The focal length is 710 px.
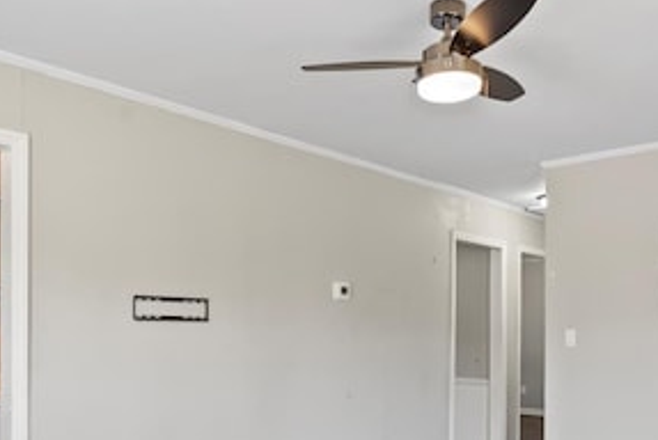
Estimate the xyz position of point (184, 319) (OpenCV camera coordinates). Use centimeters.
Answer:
(-77, 55, 383)

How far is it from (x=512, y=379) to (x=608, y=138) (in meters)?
2.57

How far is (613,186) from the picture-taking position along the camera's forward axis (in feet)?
15.0

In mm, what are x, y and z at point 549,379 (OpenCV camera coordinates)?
(1522, 1097, 4661)

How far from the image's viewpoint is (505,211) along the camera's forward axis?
6.28 m

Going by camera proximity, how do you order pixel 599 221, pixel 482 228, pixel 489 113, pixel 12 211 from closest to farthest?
pixel 12 211, pixel 489 113, pixel 599 221, pixel 482 228

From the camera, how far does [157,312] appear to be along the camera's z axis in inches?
146

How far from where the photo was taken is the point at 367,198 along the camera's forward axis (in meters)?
5.03

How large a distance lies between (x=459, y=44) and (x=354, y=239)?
257 cm

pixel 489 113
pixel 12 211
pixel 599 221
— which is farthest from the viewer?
pixel 599 221

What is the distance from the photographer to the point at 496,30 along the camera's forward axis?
2342 millimetres

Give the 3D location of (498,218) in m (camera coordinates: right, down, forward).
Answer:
(1.51, 0.00, 6.19)

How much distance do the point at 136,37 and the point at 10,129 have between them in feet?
2.39

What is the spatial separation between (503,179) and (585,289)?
1166 mm

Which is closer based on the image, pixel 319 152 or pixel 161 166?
pixel 161 166

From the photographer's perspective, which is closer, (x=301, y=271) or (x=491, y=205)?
(x=301, y=271)

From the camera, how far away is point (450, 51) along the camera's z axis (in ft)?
8.01

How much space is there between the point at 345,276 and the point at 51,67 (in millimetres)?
2186

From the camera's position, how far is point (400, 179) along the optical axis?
5292 millimetres

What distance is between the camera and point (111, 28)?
9.94 feet

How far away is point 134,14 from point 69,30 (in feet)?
1.12

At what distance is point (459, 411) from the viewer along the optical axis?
6.32 metres

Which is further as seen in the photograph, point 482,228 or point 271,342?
point 482,228
